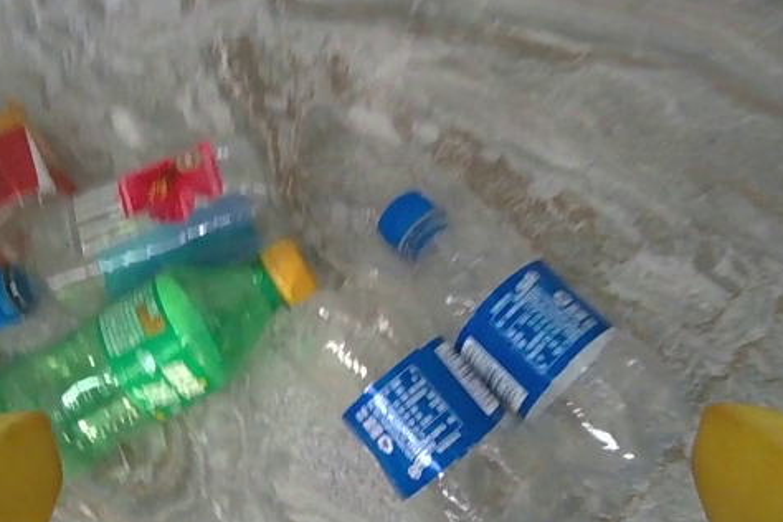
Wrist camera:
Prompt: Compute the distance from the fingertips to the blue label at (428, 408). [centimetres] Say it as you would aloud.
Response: Sixteen centimetres

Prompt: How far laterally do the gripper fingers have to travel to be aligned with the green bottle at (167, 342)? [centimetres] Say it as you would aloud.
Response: Left by nine centimetres

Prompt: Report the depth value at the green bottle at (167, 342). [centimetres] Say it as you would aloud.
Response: Twenty-seven centimetres

